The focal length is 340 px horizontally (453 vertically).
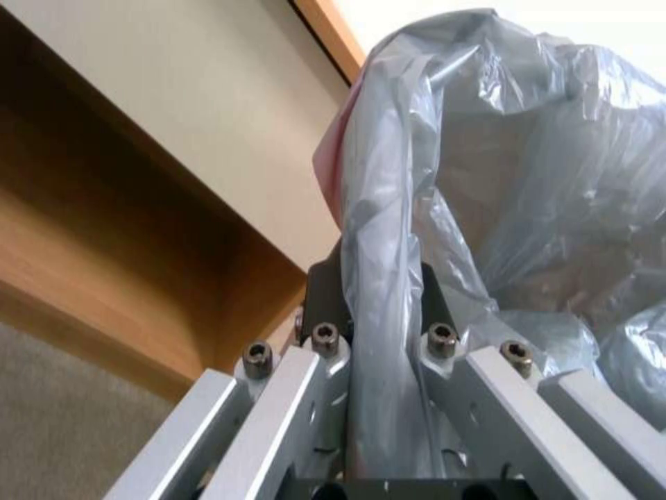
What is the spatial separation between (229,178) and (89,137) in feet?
1.135

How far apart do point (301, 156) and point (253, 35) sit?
3.41 inches

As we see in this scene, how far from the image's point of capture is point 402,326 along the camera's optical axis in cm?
9.8

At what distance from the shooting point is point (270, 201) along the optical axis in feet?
1.102

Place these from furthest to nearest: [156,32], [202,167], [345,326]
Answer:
[202,167]
[156,32]
[345,326]

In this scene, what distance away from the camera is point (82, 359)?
0.424 metres

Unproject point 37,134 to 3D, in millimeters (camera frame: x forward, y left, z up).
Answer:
(445, 391, 115)

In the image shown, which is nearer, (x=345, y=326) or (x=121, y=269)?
(x=345, y=326)

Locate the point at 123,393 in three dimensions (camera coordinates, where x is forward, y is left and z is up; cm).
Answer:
(44.5, 27.7, -14.2)

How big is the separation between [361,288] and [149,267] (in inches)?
18.66

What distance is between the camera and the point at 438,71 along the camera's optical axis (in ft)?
0.412

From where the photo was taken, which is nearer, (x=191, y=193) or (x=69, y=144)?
(x=69, y=144)

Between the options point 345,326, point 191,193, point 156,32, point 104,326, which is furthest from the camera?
point 191,193

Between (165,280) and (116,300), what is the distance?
0.260 feet

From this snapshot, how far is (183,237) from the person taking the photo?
1.879 ft

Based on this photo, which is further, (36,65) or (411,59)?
(36,65)

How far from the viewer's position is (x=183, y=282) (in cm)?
52.6

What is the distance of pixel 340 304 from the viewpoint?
115 mm

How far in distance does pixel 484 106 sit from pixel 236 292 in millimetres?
474

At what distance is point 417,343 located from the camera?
0.101 metres

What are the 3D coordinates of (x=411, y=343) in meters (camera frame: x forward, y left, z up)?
(0.099, -0.023, -0.020)

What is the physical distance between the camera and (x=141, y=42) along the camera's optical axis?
0.829 feet

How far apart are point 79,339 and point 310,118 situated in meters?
0.349
